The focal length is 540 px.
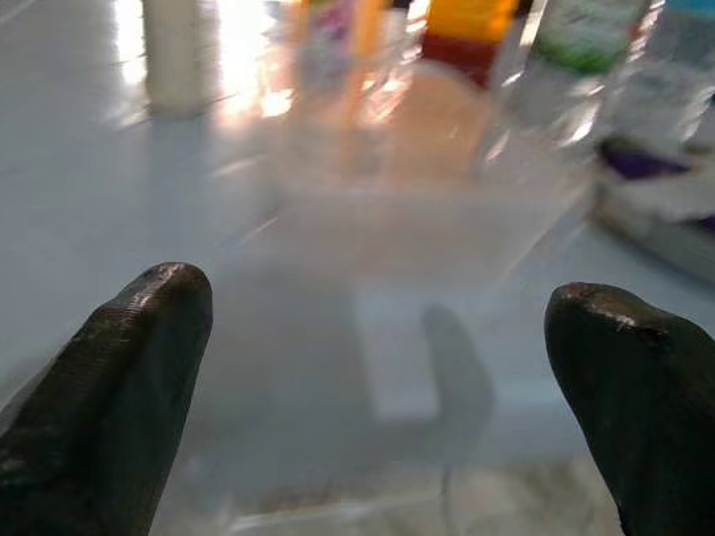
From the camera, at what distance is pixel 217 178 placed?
0.258 meters

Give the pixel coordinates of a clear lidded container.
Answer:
[428, 173]

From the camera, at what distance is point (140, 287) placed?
0.272 feet

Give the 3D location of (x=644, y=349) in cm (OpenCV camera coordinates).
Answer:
(3.9, 1.1, 7.3)

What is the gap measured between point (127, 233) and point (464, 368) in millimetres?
136

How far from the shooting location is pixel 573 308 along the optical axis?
0.306 feet

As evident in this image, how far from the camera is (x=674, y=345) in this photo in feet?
0.232

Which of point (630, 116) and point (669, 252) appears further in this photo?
point (630, 116)

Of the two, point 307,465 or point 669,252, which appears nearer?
point 307,465

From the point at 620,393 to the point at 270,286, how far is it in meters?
0.132

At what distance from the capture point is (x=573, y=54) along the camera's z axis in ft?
1.133

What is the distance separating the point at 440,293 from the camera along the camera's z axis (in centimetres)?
20.2

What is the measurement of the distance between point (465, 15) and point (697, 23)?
0.549 feet

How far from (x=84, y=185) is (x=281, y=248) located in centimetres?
9.8

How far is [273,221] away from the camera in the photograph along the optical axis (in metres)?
0.226

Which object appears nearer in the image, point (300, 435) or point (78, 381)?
point (78, 381)

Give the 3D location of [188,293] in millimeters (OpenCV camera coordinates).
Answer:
(-28, 4, 88)

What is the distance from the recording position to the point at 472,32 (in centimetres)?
33.7
